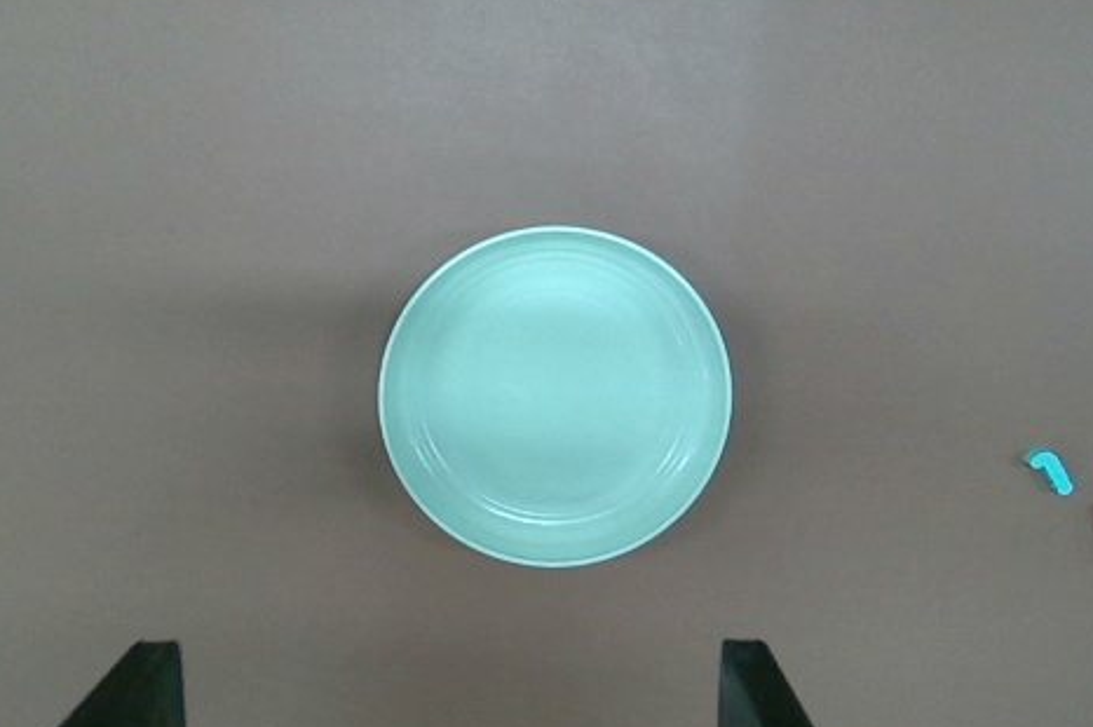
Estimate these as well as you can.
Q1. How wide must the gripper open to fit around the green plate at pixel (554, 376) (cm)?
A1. approximately 19.8 cm

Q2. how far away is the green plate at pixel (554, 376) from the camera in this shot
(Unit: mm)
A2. approximately 527 mm

